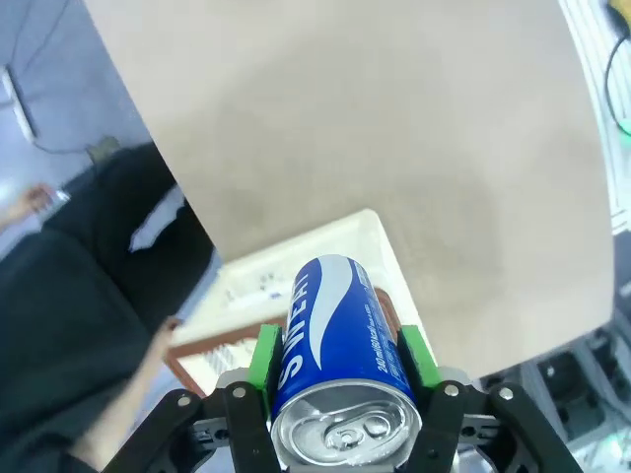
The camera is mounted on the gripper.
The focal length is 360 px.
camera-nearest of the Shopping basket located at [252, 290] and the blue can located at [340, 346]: blue can
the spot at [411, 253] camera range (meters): 0.49
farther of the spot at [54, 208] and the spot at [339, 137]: spot at [54, 208]
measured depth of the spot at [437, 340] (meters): 0.55
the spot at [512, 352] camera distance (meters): 0.55
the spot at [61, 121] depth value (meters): 1.37
